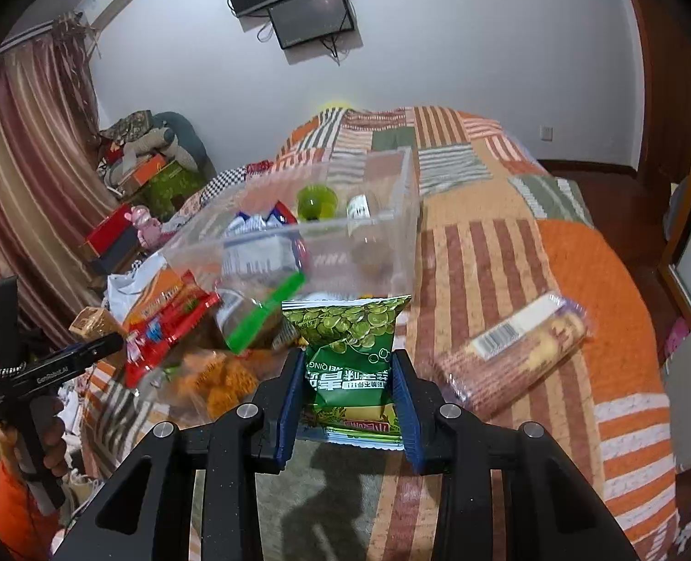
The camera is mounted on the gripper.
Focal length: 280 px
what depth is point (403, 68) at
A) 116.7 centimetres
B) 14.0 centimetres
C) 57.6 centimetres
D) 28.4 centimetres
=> A
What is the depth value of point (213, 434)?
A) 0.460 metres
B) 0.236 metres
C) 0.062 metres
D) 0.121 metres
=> C
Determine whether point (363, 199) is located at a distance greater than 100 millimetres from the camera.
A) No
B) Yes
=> B
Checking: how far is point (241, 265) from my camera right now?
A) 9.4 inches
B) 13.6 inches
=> A
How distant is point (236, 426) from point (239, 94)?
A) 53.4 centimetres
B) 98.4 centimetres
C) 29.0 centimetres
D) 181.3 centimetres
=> D
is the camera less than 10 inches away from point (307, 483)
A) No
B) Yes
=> B
